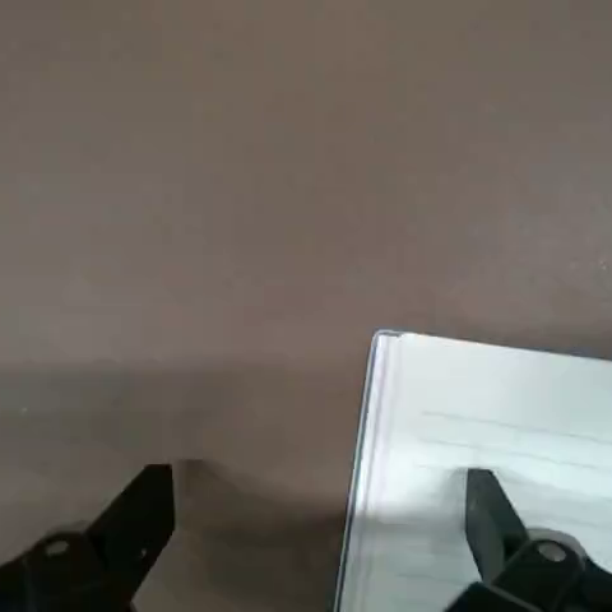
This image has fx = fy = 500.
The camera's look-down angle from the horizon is 82 deg.
